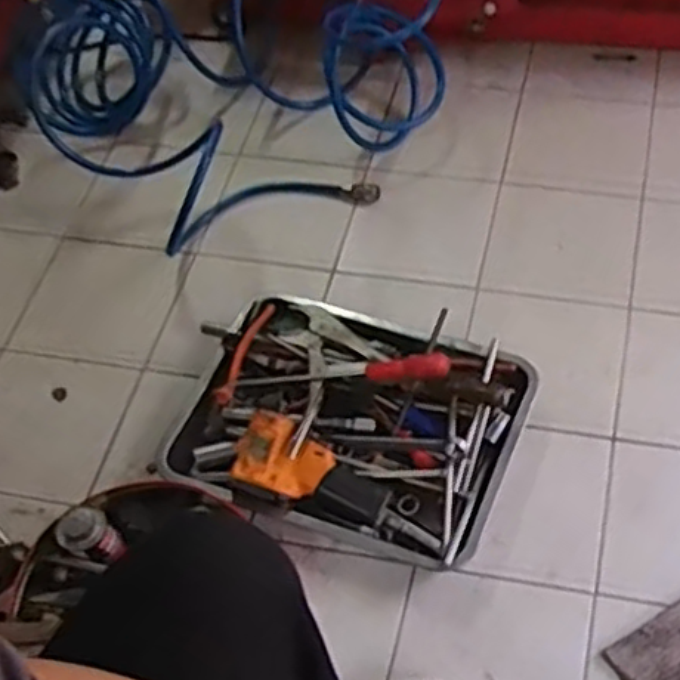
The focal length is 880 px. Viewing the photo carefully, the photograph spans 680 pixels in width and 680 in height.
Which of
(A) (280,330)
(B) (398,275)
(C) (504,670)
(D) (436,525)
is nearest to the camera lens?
(C) (504,670)

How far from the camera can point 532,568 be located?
3.021 ft

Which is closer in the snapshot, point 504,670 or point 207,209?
point 504,670

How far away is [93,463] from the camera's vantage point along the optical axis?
1.102 m

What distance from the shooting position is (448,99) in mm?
1376

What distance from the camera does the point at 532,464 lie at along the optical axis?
3.237 ft

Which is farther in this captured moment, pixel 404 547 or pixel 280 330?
pixel 280 330

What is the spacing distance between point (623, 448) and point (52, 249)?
82.0cm

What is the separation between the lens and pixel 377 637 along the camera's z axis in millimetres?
911

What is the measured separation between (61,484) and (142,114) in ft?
2.072

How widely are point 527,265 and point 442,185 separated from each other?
7.51 inches

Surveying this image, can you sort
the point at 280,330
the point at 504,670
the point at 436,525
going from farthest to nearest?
the point at 280,330 → the point at 436,525 → the point at 504,670

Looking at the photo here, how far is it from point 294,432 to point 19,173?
0.683 metres

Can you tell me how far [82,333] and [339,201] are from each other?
39.5 cm

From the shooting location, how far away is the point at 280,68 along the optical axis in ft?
4.837

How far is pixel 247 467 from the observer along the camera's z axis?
963 millimetres

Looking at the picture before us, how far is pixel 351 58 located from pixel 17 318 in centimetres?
60.8

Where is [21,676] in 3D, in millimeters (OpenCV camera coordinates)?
(-133, 141, 372)

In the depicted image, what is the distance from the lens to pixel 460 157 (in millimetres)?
1313

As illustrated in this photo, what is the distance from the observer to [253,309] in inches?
43.90

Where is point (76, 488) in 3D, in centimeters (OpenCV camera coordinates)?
(-31.4, 18.1, 108.6)

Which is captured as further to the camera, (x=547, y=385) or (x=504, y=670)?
(x=547, y=385)

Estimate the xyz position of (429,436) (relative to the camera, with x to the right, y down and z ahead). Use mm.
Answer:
(102, 110, 990)
